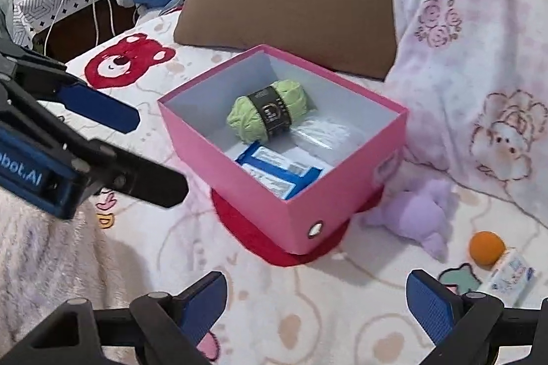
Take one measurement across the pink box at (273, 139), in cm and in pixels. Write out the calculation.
Physical size ≈ 22.2 cm
Edge pixels: (223, 196), (333, 73)
Apparent size = sqrt((333 - 223)^2 + (196 - 73)^2) = 165 px
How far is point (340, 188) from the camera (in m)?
0.40
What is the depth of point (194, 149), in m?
0.46
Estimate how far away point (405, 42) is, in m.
0.49
